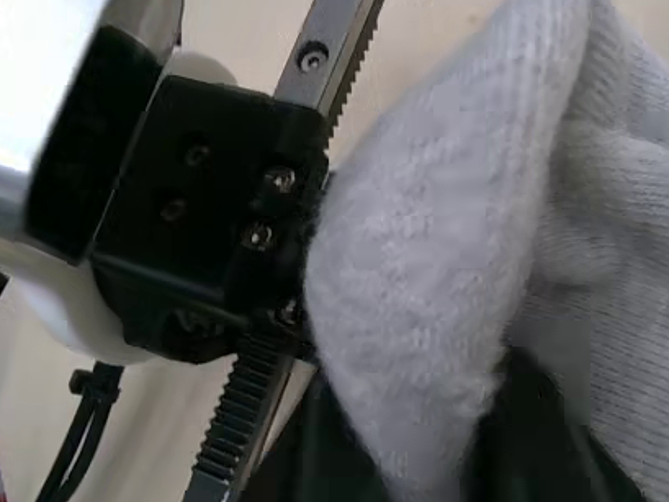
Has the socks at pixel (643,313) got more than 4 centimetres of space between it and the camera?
yes

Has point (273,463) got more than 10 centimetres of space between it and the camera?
no

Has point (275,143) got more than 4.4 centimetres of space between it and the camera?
yes

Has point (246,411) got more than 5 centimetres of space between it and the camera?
yes

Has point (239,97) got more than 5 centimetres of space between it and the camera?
yes

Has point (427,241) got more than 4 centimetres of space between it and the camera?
yes

